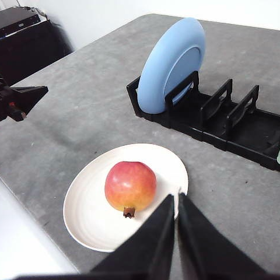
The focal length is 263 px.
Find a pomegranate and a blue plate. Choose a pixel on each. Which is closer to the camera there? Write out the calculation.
Pomegranate: at (130, 186), depth ≈ 38.3 cm
Blue plate: at (174, 64), depth ≈ 45.7 cm
Comparison: 38.3 < 45.7
Closer to the camera: pomegranate
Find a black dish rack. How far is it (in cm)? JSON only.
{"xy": [234, 125], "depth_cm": 49.0}
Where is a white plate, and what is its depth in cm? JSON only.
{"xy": [91, 218], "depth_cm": 41.4}
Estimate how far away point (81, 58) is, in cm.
87.3
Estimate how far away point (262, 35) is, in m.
0.77
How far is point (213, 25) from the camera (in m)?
0.89
